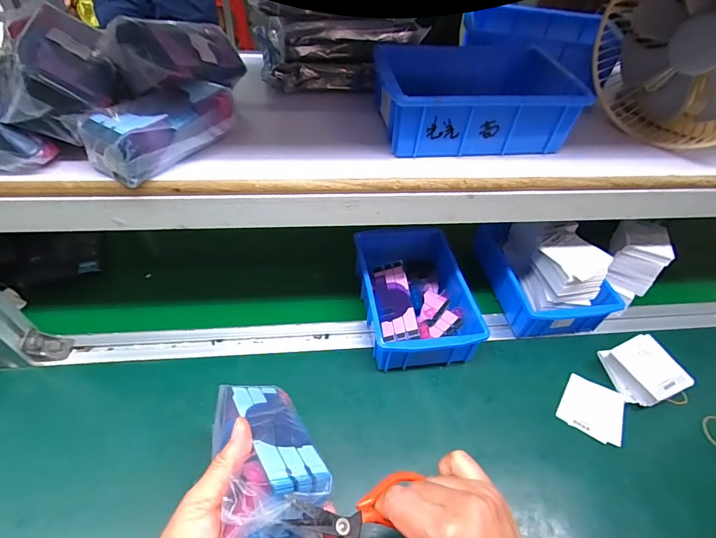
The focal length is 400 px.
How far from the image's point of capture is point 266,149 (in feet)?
1.36

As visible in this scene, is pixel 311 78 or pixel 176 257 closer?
pixel 311 78

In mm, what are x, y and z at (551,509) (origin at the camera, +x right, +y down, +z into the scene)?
(196, 244, 402)

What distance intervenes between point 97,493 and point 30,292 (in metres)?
0.29

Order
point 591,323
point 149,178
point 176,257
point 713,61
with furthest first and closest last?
1. point 176,257
2. point 591,323
3. point 713,61
4. point 149,178

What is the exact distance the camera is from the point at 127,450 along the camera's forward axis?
0.41m

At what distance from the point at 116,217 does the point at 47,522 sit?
290mm

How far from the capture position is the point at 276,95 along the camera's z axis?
1.577ft

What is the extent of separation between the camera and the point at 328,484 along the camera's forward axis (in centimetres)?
26.5

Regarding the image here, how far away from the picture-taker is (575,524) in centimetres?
39.9

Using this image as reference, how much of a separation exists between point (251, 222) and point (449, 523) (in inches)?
11.64

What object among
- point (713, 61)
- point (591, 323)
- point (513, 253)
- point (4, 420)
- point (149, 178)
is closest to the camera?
point (149, 178)

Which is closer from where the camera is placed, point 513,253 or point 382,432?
point 382,432

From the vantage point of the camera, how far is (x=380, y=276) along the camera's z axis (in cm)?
53.6

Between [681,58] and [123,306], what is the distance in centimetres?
72.0

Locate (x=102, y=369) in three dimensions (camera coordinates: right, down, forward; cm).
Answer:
(-30.9, 12.2, 48.1)

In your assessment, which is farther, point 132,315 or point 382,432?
point 132,315

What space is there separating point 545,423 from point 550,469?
0.167ft

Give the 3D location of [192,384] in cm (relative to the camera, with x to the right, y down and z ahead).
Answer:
(-18.9, 13.2, 45.4)

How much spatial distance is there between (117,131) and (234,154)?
10.3 cm

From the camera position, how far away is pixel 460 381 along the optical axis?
1.602 feet

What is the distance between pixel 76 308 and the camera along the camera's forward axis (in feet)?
1.76

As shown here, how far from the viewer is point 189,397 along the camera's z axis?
44.6cm
